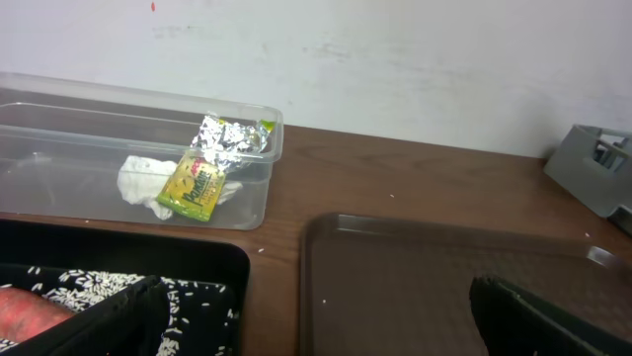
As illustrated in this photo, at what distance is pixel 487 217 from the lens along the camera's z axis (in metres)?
0.46

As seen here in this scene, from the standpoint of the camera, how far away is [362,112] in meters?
0.61

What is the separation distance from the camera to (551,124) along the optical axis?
0.65 metres

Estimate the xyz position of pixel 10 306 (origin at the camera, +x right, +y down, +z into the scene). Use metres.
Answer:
(-0.203, 0.083, 0.209)

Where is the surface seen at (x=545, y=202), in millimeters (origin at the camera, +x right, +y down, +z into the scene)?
(376, 38, 527)

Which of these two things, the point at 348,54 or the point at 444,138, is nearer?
the point at 348,54

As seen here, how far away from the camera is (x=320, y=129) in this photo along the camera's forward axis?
62.2 centimetres

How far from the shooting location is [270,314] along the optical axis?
0.876 ft

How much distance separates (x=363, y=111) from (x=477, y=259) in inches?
13.36

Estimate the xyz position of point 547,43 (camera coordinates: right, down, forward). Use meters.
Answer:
(0.407, -0.242, 0.564)

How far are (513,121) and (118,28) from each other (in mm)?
735

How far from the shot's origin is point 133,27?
506mm

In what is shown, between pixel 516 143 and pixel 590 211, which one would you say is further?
pixel 516 143

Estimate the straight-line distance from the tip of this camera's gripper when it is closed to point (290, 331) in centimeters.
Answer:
18.7

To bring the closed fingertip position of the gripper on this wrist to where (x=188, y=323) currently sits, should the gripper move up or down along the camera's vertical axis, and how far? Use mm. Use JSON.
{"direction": "down", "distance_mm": 78}

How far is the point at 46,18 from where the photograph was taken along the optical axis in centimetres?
49.0

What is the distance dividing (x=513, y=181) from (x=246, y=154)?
1.638 ft

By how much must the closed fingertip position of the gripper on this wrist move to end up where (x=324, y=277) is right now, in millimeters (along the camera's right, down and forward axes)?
(6, 61, 215)

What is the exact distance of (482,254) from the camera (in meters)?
0.38

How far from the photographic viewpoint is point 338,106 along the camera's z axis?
1.969ft

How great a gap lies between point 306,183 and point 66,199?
269 millimetres

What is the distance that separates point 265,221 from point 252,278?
84 mm

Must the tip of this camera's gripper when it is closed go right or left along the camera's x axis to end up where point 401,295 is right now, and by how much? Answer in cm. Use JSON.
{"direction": "right", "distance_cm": 8.1}

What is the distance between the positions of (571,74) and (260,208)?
0.64 meters

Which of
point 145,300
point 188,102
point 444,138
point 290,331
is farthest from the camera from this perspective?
point 444,138

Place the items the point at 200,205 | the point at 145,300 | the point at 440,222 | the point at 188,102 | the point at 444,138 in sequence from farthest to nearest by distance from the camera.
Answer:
the point at 444,138 > the point at 440,222 > the point at 188,102 > the point at 200,205 > the point at 145,300

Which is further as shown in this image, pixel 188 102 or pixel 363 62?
pixel 363 62
